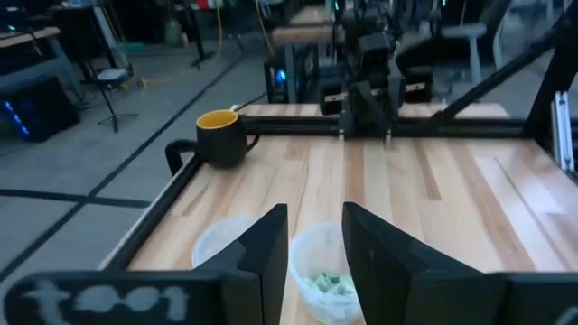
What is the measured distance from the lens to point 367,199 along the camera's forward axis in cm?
51.7

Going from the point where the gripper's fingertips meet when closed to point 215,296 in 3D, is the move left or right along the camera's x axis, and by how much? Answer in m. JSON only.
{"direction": "left", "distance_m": 0.019}

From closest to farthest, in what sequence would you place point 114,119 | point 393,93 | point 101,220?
point 393,93
point 101,220
point 114,119

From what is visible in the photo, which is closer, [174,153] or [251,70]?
[174,153]

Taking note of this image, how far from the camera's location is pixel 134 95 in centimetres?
339.4

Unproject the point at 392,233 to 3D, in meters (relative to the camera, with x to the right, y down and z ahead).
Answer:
(0.027, 0.018, 0.078)

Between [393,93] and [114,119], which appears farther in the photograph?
[114,119]

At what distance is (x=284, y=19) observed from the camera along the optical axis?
2073mm

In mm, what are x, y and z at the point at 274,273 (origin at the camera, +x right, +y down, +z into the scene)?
(-4, 26, 71)

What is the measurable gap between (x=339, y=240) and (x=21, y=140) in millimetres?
3416

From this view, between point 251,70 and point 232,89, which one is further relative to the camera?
point 251,70

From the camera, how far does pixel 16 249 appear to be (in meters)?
1.553

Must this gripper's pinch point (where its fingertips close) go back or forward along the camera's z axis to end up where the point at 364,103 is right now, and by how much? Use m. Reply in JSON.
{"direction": "forward", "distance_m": 0.374}

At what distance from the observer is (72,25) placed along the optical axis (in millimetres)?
3095

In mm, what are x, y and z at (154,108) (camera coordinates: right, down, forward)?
(-1397, -579, 2987)

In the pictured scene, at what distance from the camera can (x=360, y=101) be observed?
48.7 centimetres

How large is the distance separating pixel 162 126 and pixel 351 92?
250.1 cm

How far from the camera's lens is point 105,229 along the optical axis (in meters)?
1.618

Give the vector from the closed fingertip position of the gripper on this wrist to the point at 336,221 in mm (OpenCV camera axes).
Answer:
(64, 74, 370)

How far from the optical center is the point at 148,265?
43.5 cm

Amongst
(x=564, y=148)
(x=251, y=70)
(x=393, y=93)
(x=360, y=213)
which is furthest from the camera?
(x=251, y=70)

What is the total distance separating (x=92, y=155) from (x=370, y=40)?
8.326ft

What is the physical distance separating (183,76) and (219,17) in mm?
880

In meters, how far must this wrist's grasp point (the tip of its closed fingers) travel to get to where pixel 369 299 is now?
0.036

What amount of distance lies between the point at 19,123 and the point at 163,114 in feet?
3.777

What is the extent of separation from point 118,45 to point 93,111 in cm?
120.8

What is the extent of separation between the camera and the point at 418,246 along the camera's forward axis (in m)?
0.071
